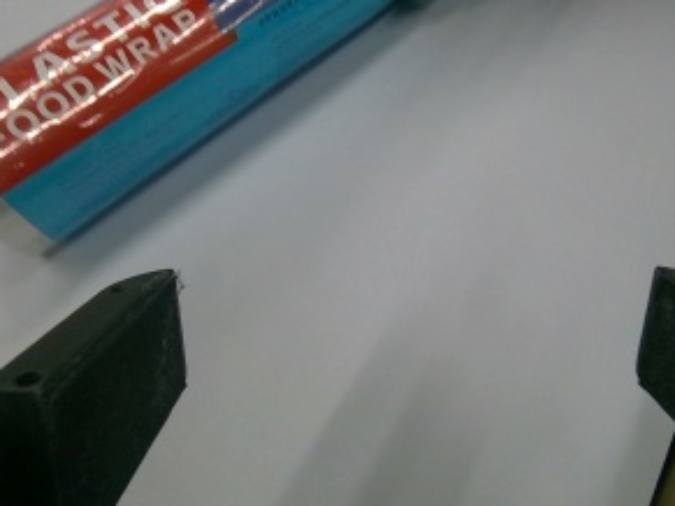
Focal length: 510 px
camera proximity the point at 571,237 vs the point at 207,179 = The point at 571,237
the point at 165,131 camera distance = 20.1 centimeters
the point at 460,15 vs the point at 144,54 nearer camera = The point at 144,54
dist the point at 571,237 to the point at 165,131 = 15.8 centimeters
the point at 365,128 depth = 21.5 centimeters
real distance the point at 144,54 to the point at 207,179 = 5.2 centimeters
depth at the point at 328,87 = 23.3 centimeters
